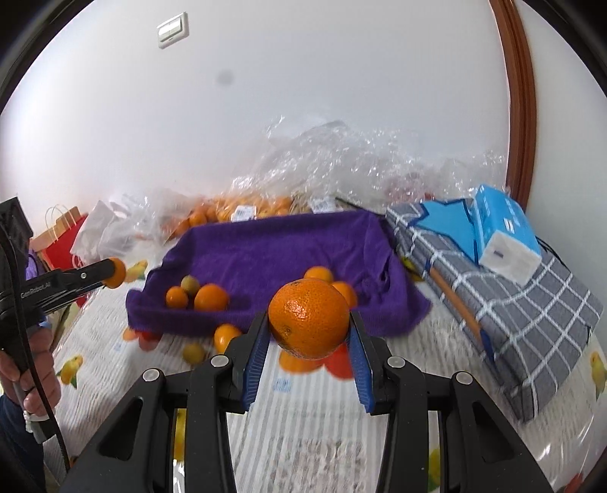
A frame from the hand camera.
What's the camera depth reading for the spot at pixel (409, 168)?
0.403 m.
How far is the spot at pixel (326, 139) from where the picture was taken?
0.431 m.
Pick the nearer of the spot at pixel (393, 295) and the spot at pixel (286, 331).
The spot at pixel (286, 331).
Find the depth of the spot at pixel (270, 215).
0.418 m.
